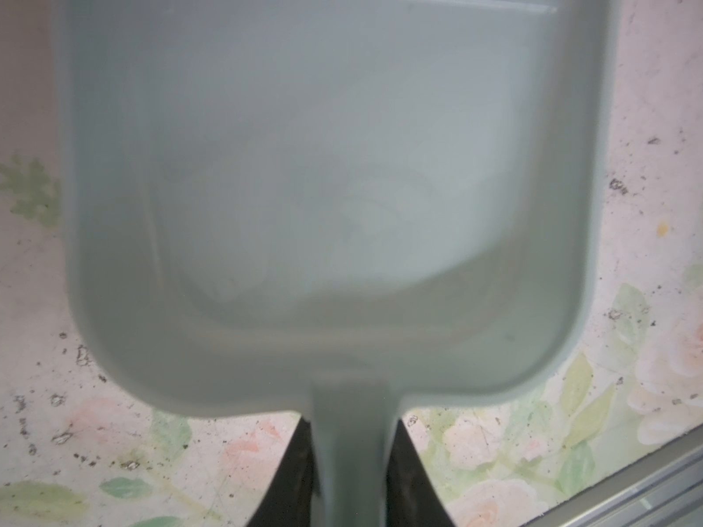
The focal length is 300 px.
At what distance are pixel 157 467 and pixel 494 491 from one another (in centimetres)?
21.1

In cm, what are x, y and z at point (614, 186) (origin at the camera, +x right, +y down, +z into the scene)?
(13.8, -3.8, 15.5)

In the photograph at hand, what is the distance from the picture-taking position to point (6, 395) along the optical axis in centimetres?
13.0

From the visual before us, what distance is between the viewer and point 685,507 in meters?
0.258

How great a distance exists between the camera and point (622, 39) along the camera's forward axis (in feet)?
0.435

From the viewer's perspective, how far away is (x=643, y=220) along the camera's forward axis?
0.540ft

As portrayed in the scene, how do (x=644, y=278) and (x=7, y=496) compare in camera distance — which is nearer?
(x=7, y=496)

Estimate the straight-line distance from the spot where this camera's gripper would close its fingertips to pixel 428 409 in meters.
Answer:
0.097

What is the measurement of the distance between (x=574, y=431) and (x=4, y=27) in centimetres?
34.0

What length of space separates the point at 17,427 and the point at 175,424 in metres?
0.065

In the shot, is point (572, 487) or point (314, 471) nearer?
point (314, 471)

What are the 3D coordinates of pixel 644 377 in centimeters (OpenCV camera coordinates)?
(19.7, 7.2, 20.2)

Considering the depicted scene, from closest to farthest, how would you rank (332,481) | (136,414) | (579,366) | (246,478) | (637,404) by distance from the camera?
(332,481) → (136,414) → (246,478) → (579,366) → (637,404)

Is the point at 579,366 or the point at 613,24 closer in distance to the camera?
the point at 613,24

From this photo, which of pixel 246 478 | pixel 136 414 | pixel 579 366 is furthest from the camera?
pixel 579 366

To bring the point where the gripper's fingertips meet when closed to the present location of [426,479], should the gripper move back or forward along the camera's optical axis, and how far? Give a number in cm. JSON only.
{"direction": "back", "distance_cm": 2.6}

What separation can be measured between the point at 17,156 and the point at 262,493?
18.5 centimetres

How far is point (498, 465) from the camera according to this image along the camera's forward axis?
0.659 feet

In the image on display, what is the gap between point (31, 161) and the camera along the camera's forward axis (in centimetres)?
10.7

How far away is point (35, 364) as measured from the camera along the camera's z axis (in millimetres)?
128

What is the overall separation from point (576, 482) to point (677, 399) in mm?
90

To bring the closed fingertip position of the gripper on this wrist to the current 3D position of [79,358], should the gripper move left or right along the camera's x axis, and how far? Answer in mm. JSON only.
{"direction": "left", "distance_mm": 118}

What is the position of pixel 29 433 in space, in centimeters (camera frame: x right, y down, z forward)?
(-14.7, 7.2, 13.6)

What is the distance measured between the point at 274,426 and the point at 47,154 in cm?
14.7

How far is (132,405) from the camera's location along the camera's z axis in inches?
5.57

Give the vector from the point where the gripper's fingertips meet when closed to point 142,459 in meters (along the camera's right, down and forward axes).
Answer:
(-0.104, 0.044, 0.055)

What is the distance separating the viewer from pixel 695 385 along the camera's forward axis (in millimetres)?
215
